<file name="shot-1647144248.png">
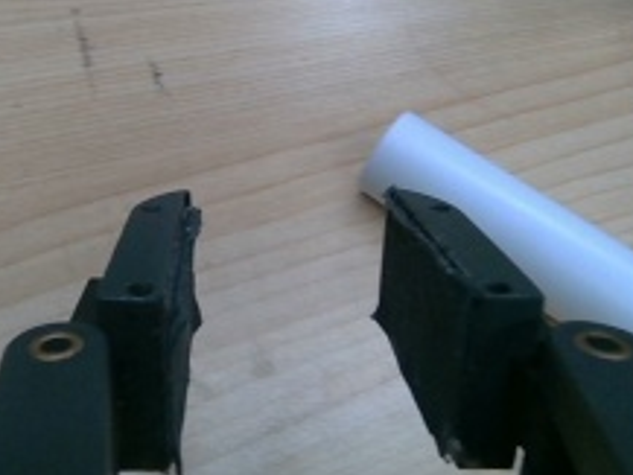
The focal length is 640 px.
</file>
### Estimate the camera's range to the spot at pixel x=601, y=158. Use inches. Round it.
9

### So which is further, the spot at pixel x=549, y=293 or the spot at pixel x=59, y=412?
spot at pixel x=549, y=293

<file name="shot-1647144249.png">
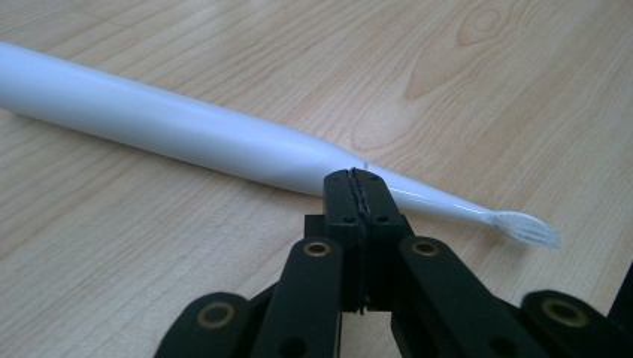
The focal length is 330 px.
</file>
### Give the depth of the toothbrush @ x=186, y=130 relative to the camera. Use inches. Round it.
5

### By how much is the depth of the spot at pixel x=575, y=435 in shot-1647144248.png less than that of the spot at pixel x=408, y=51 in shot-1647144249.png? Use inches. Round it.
5

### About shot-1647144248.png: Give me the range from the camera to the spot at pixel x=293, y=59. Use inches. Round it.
8

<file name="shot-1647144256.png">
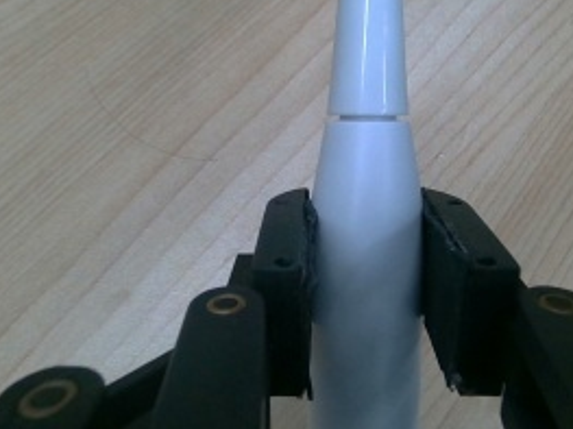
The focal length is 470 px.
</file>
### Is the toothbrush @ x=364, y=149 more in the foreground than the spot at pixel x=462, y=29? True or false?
true

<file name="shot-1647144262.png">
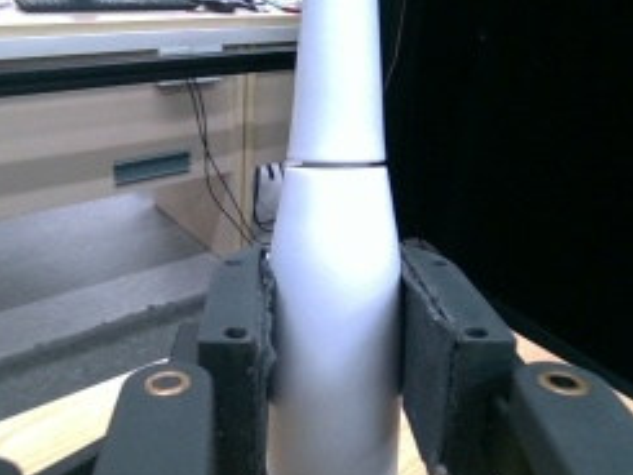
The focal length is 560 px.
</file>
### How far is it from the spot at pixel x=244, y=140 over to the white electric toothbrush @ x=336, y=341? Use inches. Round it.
61

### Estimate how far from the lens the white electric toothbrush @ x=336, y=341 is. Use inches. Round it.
4

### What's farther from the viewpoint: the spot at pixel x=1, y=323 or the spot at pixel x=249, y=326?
spot at pixel x=1, y=323

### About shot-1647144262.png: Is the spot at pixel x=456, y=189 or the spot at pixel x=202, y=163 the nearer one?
spot at pixel x=456, y=189

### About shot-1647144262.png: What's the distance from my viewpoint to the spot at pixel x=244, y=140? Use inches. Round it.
63

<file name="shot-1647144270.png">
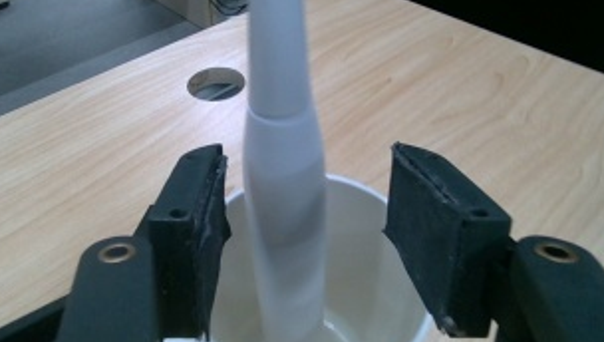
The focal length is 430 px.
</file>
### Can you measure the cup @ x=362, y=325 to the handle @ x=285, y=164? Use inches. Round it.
4

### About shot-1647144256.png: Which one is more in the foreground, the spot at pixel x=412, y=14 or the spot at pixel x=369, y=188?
spot at pixel x=369, y=188

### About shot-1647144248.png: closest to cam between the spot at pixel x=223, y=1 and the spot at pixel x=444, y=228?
spot at pixel x=444, y=228

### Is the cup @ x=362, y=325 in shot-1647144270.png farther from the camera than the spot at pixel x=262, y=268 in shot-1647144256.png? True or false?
true

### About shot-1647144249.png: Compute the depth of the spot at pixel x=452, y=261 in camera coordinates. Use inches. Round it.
3

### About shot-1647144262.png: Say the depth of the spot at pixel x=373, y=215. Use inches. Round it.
4

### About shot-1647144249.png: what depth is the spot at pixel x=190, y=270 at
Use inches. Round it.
5

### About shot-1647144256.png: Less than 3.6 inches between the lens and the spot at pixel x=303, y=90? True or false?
false

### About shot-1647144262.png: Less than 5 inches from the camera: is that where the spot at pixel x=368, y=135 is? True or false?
true

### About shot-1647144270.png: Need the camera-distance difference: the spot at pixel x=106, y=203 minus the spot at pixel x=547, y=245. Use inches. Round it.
8

